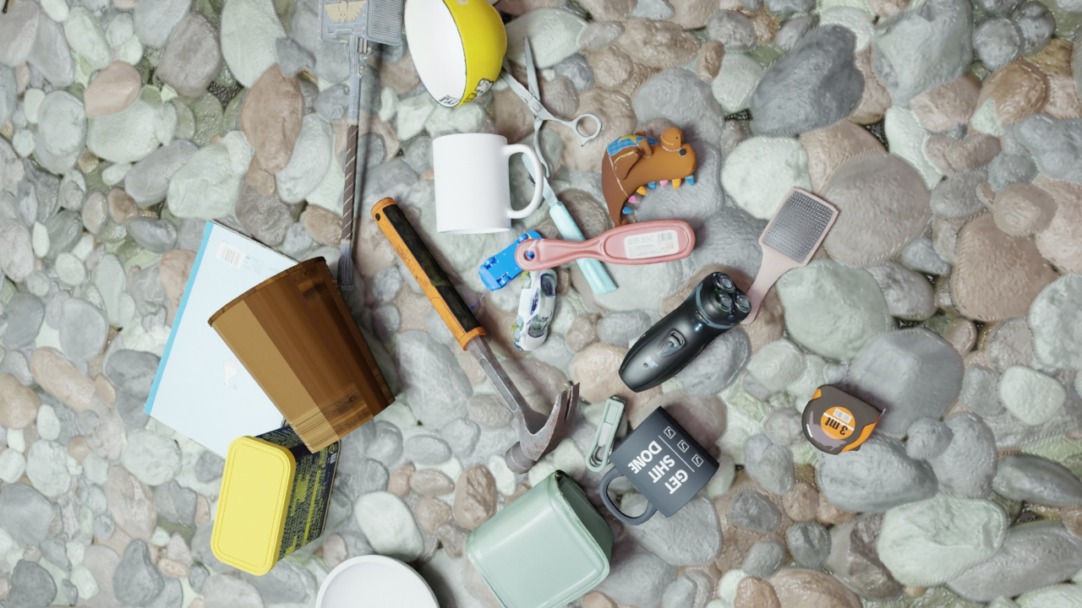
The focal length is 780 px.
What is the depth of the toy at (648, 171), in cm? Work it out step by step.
Endpoints: (604, 197), (692, 146)
Real span ≈ 9.7 cm
Apparent span = sqrt((692 - 604)^2 + (197 - 146)^2) = 102 px
Distance from the camera = focal length * real span / apparent span = 780 * 9.7 / 102 = 74.2 cm
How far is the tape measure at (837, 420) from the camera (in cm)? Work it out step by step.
Endpoints: (806, 404), (868, 438)
Real span ≈ 6.4 cm
Apparent span = sqrt((868 - 806)^2 + (438 - 404)^2) = 71 px
Distance from the camera = focal length * real span / apparent span = 780 * 6.4 / 71 = 70.3 cm
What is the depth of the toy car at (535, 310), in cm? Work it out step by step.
Endpoints: (545, 269), (527, 351)
Real span ≈ 8.4 cm
Apparent span = sqrt((545 - 527)^2 + (351 - 269)^2) = 84 px
Distance from the camera = focal length * real span / apparent span = 780 * 8.4 / 84 = 78.0 cm
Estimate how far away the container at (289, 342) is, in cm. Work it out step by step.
Endpoints: (261, 282), (353, 431)
Real span ≈ 18.1 cm
Apparent span = sqrt((353 - 261)^2 + (431 - 282)^2) = 175 px
Distance from the camera = focal length * real span / apparent span = 780 * 18.1 / 175 = 80.7 cm
